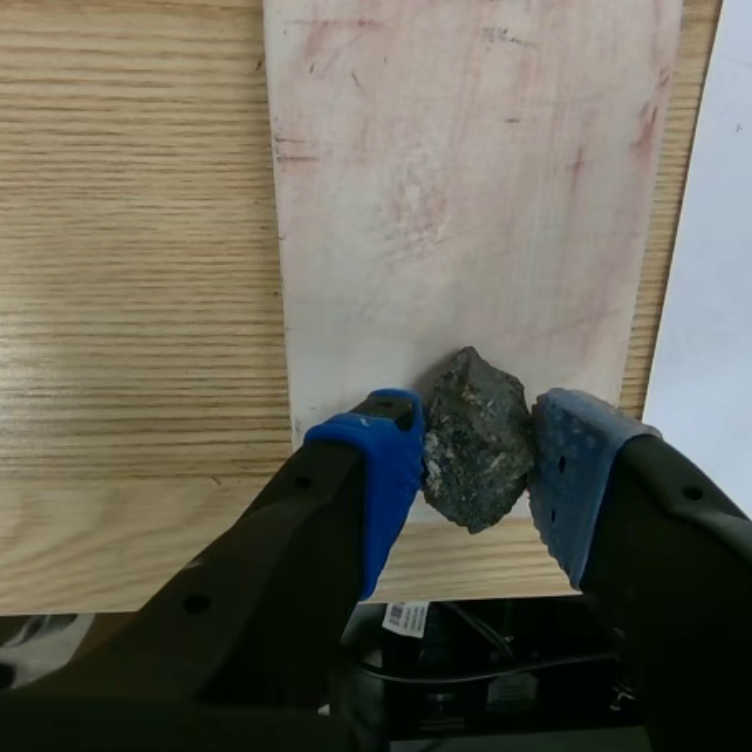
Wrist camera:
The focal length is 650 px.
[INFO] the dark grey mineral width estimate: 2.1cm
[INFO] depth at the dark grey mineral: 12.6cm
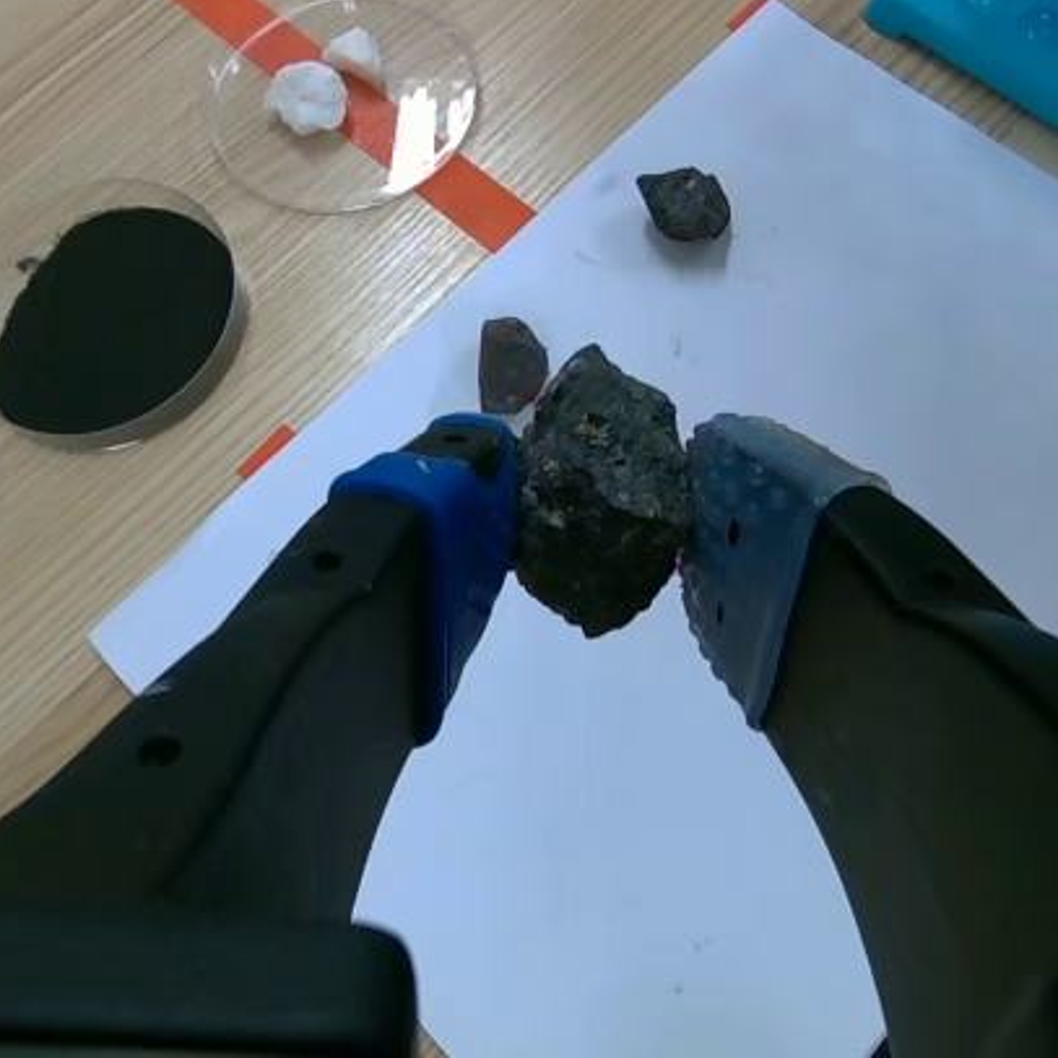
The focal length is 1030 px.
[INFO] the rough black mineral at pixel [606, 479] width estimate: 2.2cm
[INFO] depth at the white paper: 24.1cm
